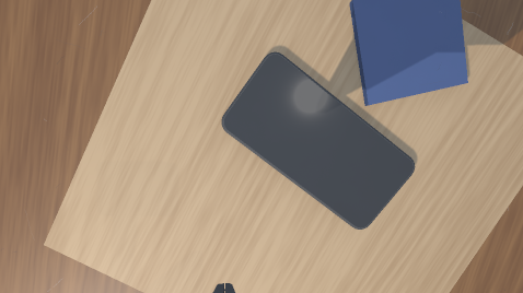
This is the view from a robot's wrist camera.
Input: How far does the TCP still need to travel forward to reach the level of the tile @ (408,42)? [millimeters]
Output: 137 mm
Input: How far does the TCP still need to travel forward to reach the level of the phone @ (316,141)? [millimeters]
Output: 117 mm
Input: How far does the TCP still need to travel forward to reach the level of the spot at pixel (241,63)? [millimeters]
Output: 141 mm
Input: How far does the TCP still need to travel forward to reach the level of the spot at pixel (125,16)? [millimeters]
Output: 151 mm
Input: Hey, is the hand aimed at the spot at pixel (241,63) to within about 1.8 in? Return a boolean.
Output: false
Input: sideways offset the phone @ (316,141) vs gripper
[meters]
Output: right: 0.063 m
